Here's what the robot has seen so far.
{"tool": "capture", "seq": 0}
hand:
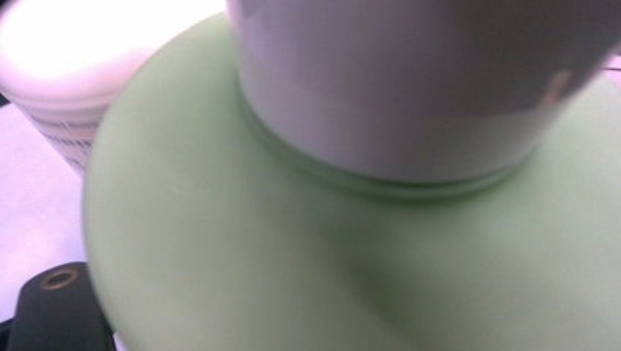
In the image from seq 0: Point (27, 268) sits 22.4 cm from the camera.
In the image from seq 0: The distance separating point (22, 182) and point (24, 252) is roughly 7.0 cm.
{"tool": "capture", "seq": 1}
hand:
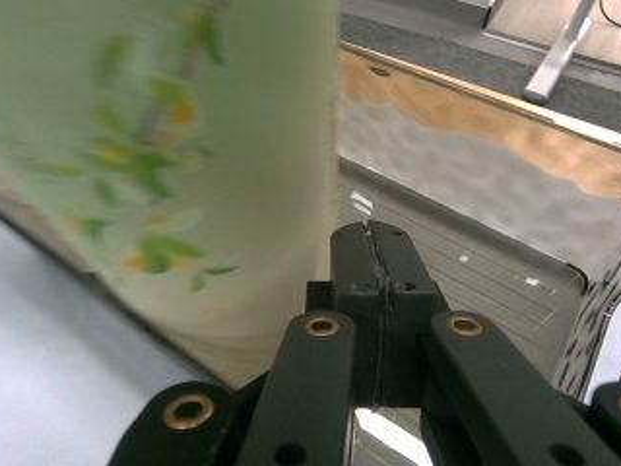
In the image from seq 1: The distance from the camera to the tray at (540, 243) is 21.1 cm.
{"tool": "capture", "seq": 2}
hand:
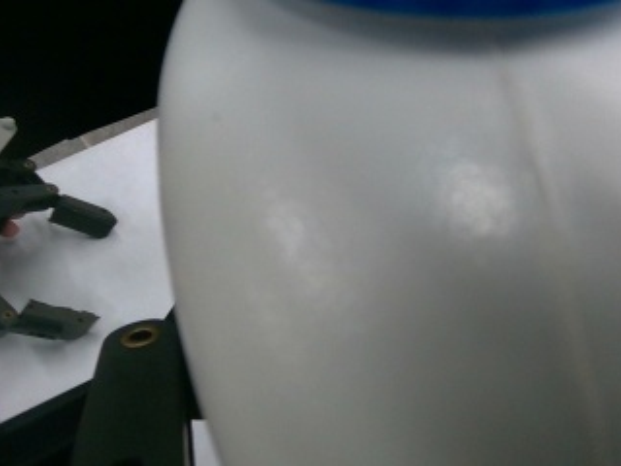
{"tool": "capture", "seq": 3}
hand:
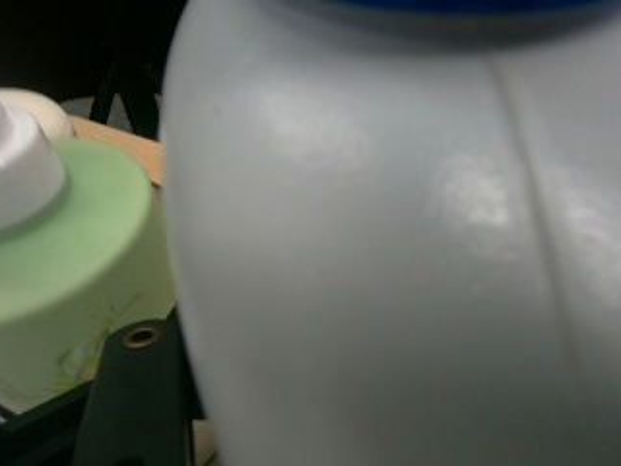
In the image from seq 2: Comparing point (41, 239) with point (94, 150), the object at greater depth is point (94, 150).
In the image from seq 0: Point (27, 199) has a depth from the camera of 25.6 cm.
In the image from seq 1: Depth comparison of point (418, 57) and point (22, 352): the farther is point (418, 57).
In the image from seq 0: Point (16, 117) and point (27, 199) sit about 10.9 cm from each other.
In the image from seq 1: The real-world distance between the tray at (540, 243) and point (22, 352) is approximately 25.9 cm.
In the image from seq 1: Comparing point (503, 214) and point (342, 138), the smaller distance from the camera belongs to point (503, 214).
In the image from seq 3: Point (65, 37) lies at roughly 128.9 cm from the camera.
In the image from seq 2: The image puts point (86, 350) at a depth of 27.4 cm.
